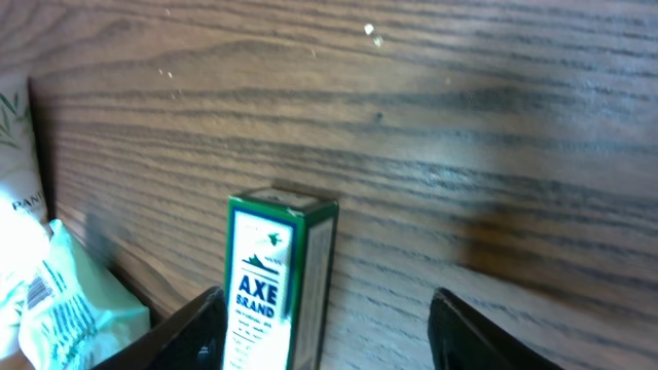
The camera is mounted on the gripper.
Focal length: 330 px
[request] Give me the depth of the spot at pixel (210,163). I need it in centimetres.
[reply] roughly 15.2 centimetres
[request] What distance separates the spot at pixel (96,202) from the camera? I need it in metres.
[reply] roughly 0.198 metres
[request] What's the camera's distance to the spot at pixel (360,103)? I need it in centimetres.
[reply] roughly 11.7 centimetres
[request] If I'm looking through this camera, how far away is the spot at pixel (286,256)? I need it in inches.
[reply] roughly 4.1 inches
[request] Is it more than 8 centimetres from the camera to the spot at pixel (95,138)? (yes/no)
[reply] yes
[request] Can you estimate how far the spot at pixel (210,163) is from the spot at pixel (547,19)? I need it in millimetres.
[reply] roughly 134 millimetres
